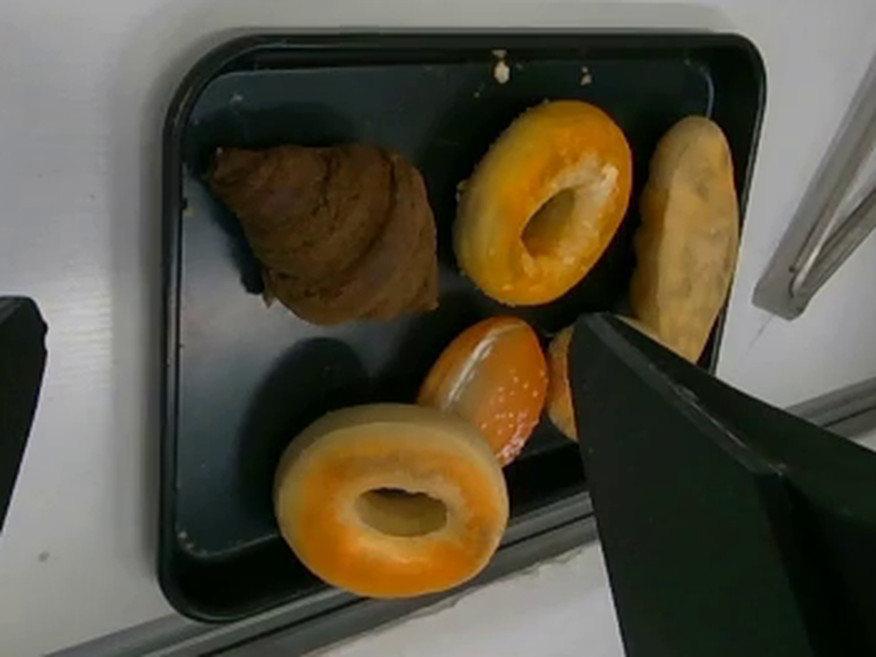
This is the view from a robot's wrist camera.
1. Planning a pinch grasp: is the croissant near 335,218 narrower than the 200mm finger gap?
Yep
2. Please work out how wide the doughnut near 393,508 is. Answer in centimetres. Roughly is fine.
10cm
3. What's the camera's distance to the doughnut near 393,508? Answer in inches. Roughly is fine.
16in
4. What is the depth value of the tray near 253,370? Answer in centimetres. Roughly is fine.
40cm
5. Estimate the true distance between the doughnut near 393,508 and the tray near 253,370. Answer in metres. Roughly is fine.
0.08m
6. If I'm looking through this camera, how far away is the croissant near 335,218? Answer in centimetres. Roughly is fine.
36cm
